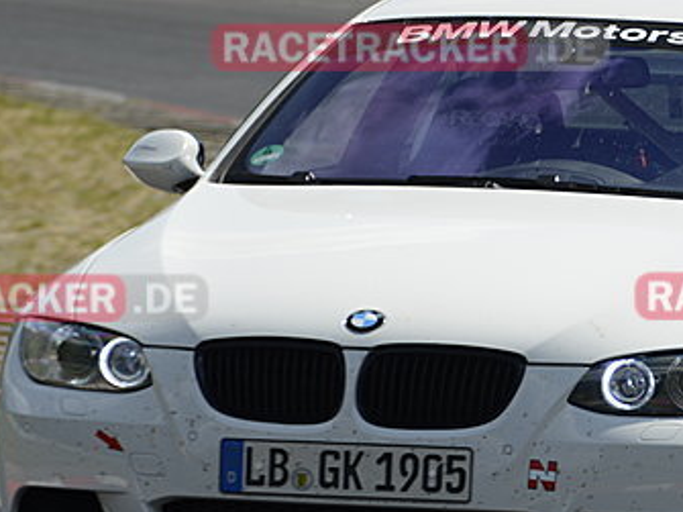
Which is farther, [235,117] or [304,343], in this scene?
[235,117]

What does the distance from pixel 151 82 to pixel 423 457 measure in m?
28.5

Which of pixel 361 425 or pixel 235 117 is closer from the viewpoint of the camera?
pixel 361 425

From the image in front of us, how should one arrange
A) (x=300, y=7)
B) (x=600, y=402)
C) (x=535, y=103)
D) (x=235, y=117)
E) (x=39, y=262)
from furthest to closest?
(x=300, y=7) → (x=235, y=117) → (x=39, y=262) → (x=535, y=103) → (x=600, y=402)

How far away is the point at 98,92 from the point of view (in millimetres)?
39611

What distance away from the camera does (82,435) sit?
1278 cm

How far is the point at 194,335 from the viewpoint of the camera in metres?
12.6

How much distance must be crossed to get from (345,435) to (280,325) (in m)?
0.35

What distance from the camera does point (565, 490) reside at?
39.8ft

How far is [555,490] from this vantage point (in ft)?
39.8

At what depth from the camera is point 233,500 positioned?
12489mm

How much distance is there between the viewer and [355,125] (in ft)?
49.8

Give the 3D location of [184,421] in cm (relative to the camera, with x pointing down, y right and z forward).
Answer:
(37, -35, 1253)

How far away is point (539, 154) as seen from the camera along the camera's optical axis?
47.4ft

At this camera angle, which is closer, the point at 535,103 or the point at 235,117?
the point at 535,103

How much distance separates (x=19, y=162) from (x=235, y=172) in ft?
61.7

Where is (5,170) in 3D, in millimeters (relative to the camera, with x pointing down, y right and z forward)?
(-505, -1984, 33291)

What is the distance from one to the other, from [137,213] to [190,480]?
1799cm

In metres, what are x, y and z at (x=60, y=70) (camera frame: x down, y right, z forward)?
(-1.40, -2.12, 42.46)

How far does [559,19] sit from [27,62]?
28638 mm

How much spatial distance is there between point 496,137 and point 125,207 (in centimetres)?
1630

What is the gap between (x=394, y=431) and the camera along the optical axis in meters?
12.2

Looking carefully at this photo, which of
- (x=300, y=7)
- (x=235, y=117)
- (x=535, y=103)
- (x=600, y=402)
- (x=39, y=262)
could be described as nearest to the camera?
(x=600, y=402)
